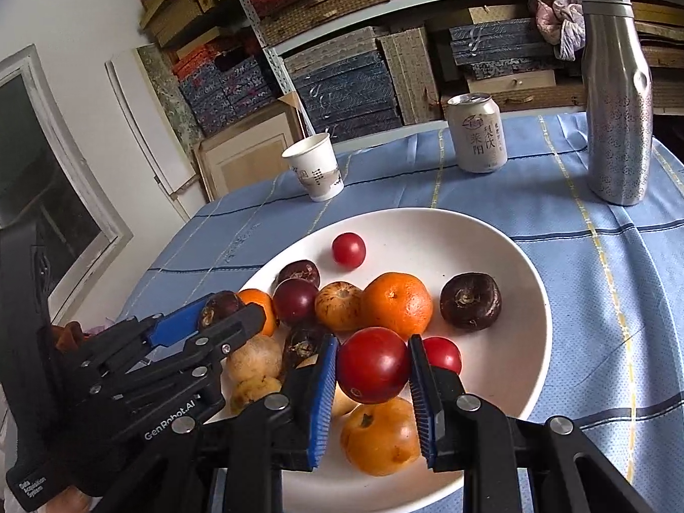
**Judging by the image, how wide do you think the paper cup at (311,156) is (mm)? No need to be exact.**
around 60 mm

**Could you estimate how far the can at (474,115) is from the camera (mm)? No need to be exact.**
around 302 mm

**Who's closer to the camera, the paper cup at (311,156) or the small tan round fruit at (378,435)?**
the small tan round fruit

